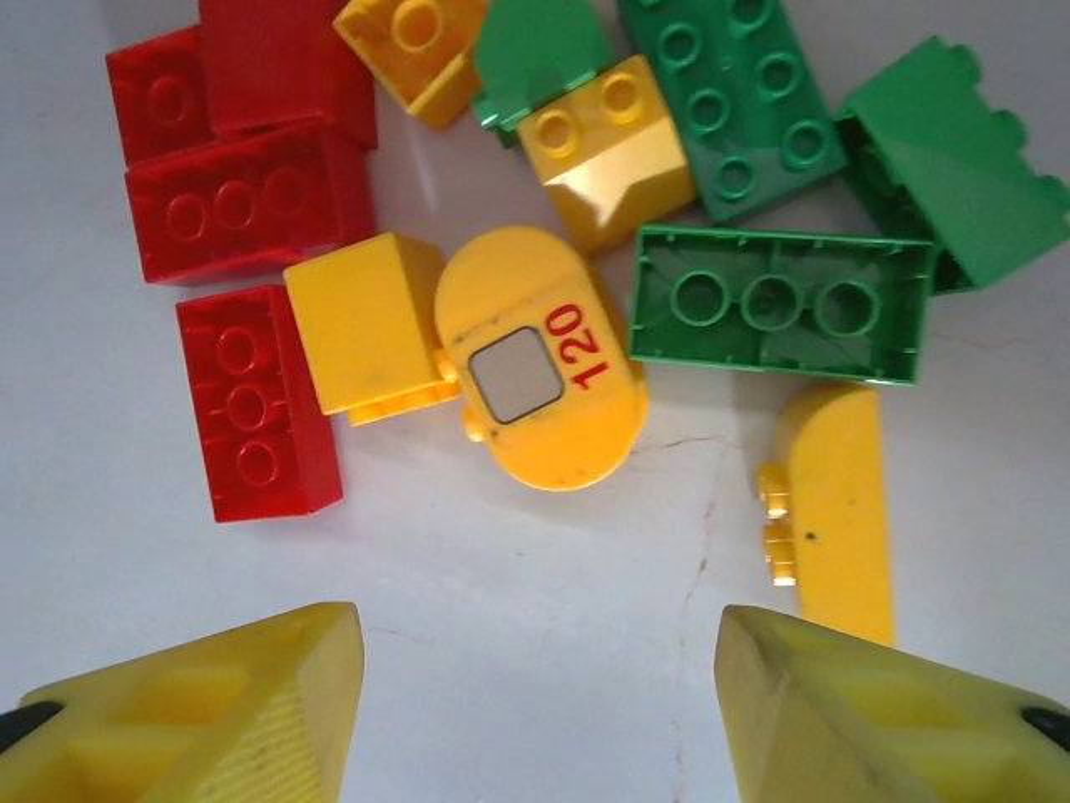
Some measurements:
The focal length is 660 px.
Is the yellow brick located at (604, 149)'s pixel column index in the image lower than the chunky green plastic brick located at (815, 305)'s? yes
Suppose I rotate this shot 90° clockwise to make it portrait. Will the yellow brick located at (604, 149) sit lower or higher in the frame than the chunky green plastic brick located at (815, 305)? higher
